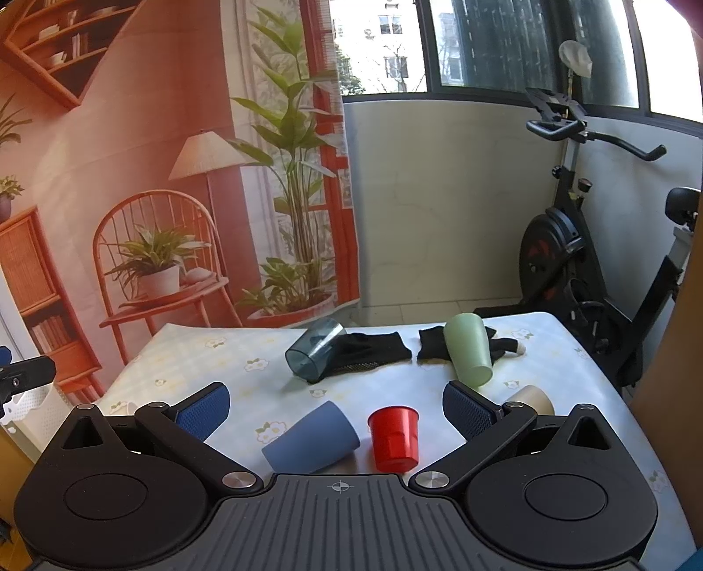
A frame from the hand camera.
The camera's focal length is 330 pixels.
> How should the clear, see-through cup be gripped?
Grip it gently around its sides, since squeezing too hard could crack it or make it slip.
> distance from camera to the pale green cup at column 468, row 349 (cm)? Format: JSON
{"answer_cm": 45.4}
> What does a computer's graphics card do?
It processes and produces the images shown on the screen.
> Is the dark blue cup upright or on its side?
On its side
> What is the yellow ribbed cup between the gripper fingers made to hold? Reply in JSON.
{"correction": "The ribbed cup between the gripper fingers is red, not yellow.", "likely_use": "drinks"}
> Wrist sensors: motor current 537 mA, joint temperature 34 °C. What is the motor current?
The motor current is 537 mA.
